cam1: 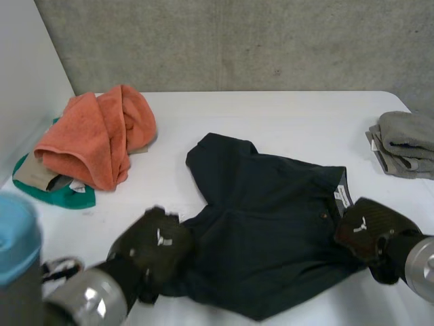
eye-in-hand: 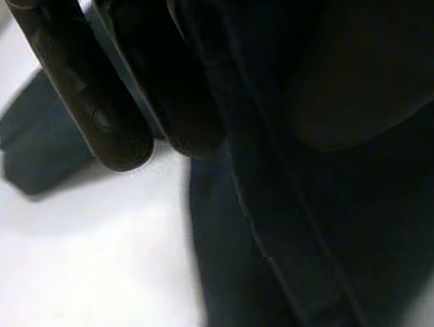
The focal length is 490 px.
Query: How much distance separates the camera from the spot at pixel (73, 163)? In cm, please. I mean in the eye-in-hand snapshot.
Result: 40.6 centimeters.
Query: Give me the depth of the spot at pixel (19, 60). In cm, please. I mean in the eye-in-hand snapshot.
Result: 65.7 centimeters.
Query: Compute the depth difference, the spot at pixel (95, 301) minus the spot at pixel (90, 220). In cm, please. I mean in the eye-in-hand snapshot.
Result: -4.9 centimeters.
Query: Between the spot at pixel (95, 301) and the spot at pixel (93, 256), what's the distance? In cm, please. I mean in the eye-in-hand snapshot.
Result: 3.5 centimeters.
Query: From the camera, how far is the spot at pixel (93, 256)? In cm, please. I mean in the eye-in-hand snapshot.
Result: 34.5 centimeters.
